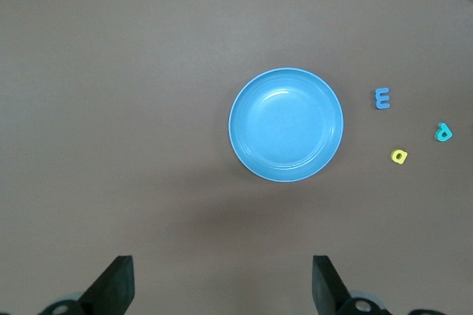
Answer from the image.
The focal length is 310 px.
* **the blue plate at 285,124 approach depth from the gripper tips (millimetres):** 383
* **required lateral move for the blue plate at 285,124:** right
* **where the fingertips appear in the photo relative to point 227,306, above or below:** above
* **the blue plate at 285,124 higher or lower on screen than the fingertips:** higher
